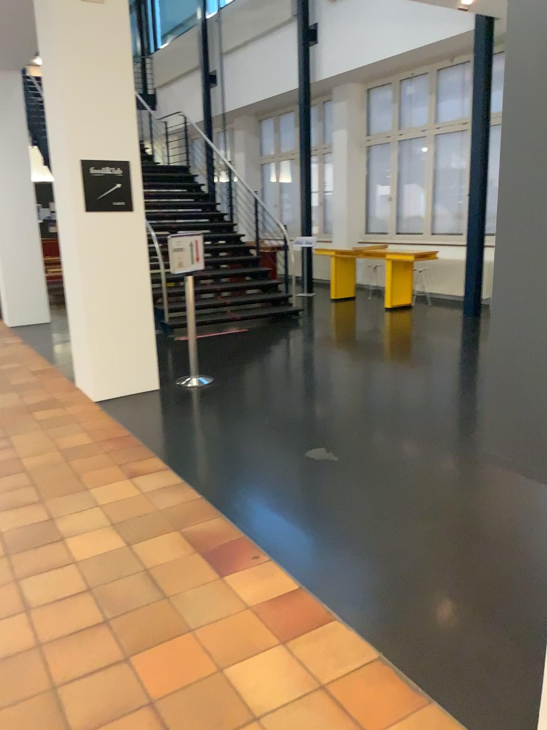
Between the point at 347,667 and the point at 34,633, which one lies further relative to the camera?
the point at 34,633

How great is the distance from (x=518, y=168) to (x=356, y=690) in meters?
1.65

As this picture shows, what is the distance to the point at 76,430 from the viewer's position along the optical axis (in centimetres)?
447

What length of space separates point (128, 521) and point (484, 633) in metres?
1.77

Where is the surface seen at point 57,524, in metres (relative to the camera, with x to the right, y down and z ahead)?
(-1.11, 0.86, 3.11)

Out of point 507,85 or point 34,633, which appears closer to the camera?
point 507,85

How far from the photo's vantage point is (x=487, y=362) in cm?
152

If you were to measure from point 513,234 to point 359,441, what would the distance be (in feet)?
9.26

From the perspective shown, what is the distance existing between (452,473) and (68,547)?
2.17m

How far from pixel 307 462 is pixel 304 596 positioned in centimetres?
139

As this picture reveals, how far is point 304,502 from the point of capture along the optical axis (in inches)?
129

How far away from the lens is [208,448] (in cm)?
413

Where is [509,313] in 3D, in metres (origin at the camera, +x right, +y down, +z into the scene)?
(0.57, -0.10, 1.45)

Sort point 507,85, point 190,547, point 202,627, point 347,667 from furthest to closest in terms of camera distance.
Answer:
point 190,547 → point 202,627 → point 347,667 → point 507,85

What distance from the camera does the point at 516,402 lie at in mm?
1480

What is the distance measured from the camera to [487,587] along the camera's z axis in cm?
249

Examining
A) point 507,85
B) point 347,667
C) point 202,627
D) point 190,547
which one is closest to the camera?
point 507,85

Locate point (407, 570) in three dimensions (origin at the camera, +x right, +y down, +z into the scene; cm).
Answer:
(58, 92, 262)

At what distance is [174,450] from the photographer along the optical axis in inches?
162

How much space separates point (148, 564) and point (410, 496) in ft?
4.75

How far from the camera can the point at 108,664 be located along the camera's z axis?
83.4 inches

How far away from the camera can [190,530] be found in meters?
3.01
